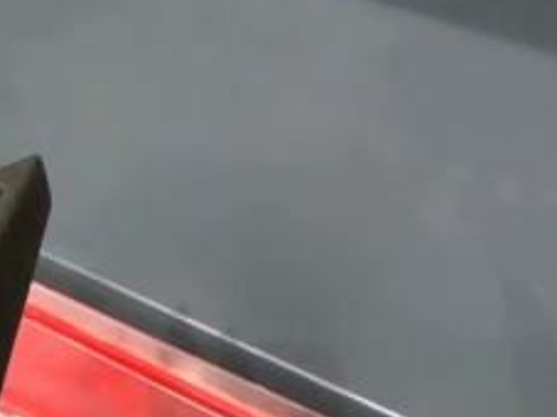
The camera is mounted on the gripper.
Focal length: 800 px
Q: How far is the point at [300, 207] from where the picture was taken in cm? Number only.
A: 21.1
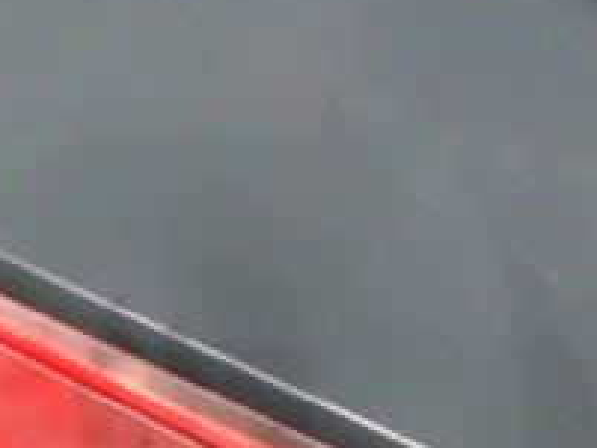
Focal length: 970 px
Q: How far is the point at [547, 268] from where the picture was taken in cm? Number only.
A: 20.0
